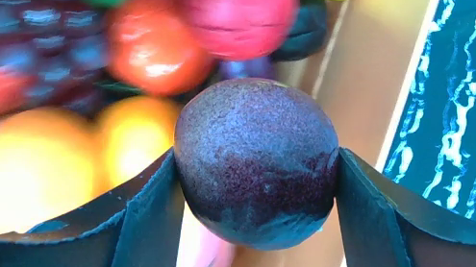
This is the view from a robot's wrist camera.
direction to move the yellow fruit near [137, 126] to reach the dark plum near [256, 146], left or right: right
For the yellow fruit near [137, 126] to get to the red fruit near [240, 2], it must be dragged across the image to the right.
Compared with the dark plum, the red fruit near [240, 2] is, in distance from the camera, farther.
